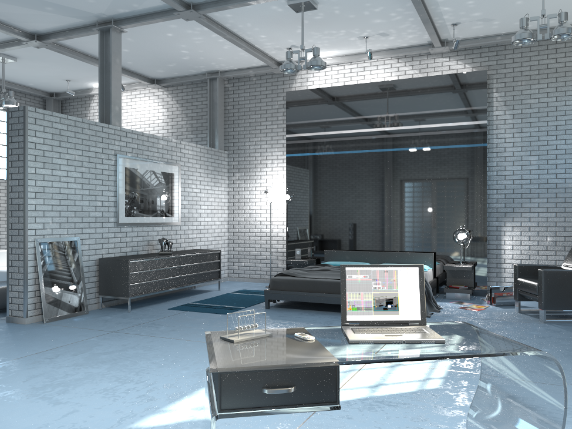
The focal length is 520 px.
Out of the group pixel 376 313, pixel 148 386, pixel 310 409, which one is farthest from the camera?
pixel 148 386

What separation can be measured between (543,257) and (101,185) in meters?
6.50

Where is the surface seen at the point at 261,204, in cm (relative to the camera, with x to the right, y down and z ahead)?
(-47, -19, 978)

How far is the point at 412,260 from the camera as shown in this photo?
328 inches

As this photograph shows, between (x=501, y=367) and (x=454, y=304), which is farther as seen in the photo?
(x=454, y=304)

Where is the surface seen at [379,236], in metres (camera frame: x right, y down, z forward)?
(1.57, 0.37, 8.70)

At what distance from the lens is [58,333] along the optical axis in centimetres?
550

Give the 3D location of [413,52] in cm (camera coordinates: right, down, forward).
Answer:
(206, -261, 839)

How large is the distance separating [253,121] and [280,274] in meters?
3.79

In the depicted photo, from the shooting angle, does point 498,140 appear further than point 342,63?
No

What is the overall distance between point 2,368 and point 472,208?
21.7 ft

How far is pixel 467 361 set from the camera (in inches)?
173

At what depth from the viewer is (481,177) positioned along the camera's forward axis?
804 centimetres

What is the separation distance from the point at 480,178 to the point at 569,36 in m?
2.84

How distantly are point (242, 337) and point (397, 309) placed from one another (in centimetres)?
70

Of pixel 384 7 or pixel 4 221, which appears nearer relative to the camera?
pixel 384 7

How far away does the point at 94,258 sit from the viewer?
22.7ft

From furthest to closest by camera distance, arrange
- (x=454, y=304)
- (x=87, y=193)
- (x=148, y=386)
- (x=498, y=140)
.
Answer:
(x=498, y=140) > (x=454, y=304) > (x=87, y=193) > (x=148, y=386)

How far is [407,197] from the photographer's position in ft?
27.9

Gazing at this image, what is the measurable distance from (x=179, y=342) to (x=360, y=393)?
7.02ft

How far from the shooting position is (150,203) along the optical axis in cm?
795

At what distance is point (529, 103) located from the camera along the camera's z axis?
311 inches

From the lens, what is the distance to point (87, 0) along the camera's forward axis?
22.0ft
